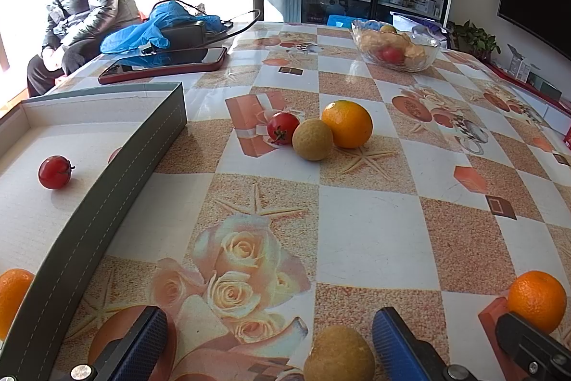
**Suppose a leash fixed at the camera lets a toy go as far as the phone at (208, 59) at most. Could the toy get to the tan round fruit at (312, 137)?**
Yes.

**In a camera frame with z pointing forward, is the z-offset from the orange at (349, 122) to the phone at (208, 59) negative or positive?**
Positive.

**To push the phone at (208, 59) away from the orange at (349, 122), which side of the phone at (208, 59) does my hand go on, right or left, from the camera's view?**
Right.

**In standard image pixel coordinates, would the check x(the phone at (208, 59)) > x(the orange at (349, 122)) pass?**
No.

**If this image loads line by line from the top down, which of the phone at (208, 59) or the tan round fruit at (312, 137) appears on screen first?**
The phone.

